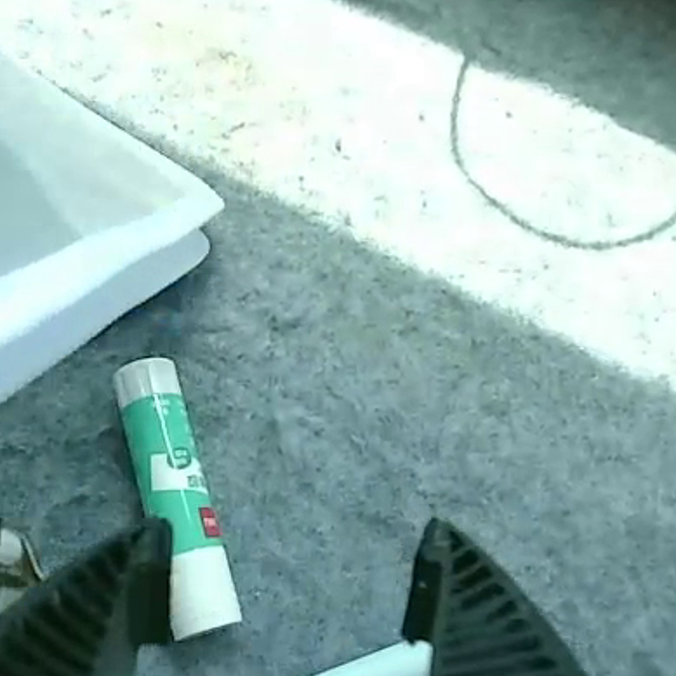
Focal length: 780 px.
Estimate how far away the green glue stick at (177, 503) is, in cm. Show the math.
Real size ≈ 8.2 cm
Edge pixels: (143, 360), (208, 630)
Size in the image = √((208 - 143)² + (630 - 360)²) = 278 px
Distance from the camera = focal length · real size / size in the image = 780 · 8.2 / 278 = 23.0 cm
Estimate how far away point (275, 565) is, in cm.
23.6
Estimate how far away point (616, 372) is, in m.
0.262
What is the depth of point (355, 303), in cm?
26.7
